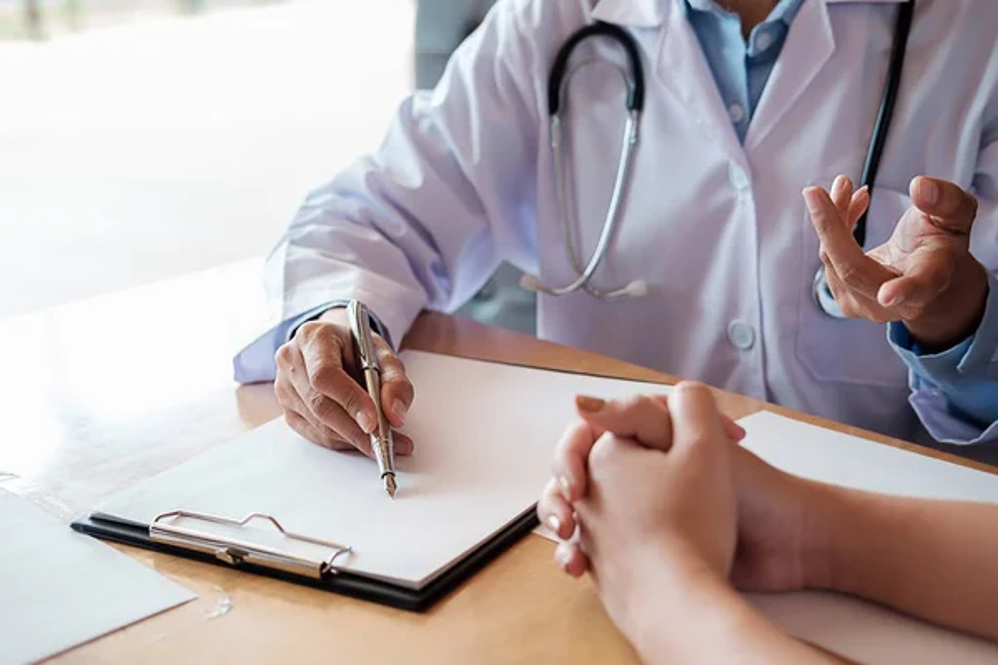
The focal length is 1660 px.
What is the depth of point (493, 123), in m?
1.41
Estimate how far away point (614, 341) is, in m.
1.45
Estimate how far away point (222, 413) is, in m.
1.16
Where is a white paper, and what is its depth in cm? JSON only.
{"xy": [438, 482], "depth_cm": 101.7}
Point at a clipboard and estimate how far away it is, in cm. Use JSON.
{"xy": [318, 471], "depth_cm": 104.0}
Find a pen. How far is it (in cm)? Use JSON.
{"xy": [373, 391], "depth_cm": 108.4}
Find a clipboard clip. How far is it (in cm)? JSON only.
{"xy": [245, 547], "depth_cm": 94.3}
